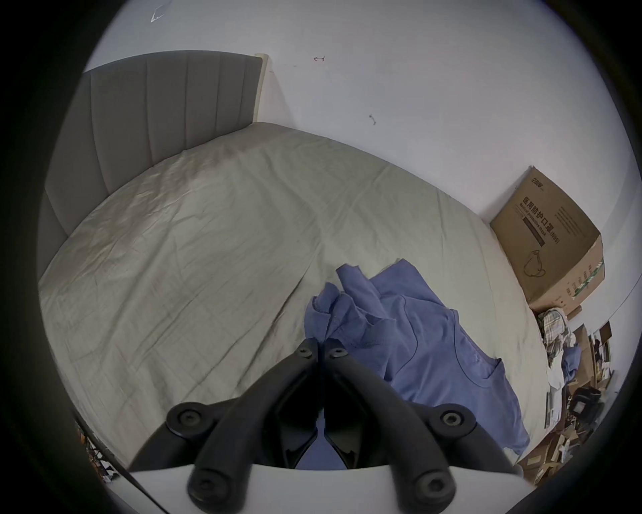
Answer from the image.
camera-to-point at column 216, row 181 distance ... 371 millimeters.
camera-to-point at column 265, row 271 distance ... 264 millimeters.
camera-to-point at column 195, row 202 distance ... 312 millimeters.
camera-to-point at column 400, row 155 distance ... 800 millimeters.
camera-to-point at column 380, row 303 distance ... 270 millimeters.
